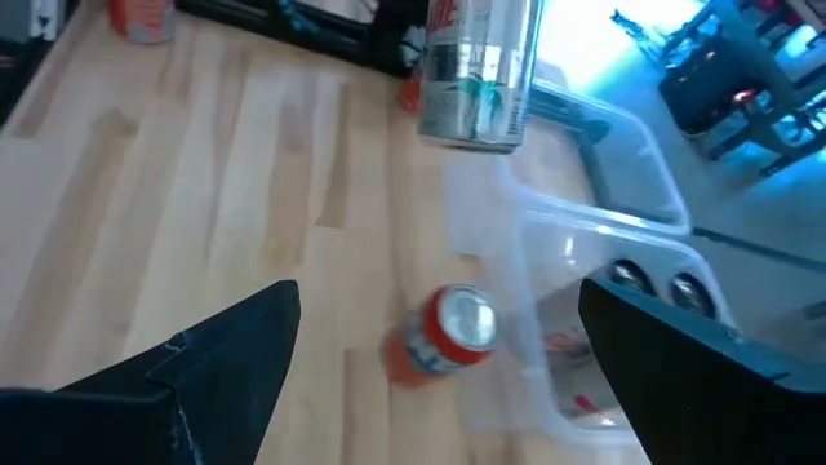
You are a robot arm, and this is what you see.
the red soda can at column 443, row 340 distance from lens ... 312 mm
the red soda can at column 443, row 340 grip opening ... 57 mm
